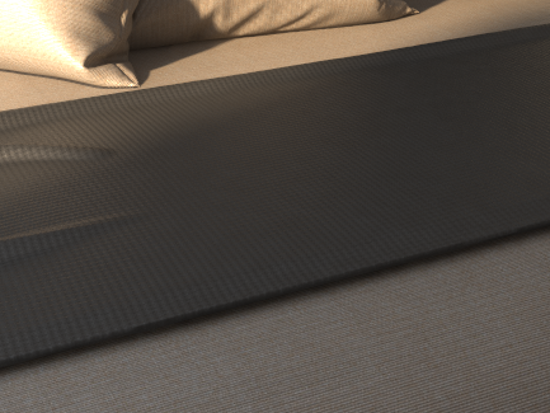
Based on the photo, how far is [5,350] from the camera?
3.45 ft

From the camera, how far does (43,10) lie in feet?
5.72

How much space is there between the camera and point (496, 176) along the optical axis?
4.46 ft

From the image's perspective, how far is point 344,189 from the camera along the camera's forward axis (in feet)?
4.35

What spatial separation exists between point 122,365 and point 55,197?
1.09 ft

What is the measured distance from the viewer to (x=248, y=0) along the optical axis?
1.97 metres

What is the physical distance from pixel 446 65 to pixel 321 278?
0.72 meters

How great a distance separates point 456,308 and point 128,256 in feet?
1.14

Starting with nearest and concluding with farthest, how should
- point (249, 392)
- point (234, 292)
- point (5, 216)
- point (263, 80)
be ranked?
point (249, 392), point (234, 292), point (5, 216), point (263, 80)

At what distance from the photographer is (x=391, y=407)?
1040 millimetres

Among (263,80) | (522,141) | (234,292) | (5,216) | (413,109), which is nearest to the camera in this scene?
(234,292)

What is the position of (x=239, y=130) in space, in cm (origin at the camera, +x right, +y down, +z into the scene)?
(-5, -10, 151)

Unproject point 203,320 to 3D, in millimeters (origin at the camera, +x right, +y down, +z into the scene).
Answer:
(-71, 115, 1120)

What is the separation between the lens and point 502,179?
1.35 metres

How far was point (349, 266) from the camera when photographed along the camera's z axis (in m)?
1.17

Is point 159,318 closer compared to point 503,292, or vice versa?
point 159,318

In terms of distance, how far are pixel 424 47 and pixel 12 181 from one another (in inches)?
29.9

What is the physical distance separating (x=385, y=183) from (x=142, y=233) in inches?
12.0

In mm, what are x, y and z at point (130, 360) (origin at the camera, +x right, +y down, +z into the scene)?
(-138, 146, 1066)

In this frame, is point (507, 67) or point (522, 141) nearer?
point (522, 141)

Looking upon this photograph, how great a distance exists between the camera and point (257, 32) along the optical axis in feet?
6.68

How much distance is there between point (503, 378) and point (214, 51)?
3.38 ft

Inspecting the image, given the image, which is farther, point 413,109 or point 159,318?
point 413,109
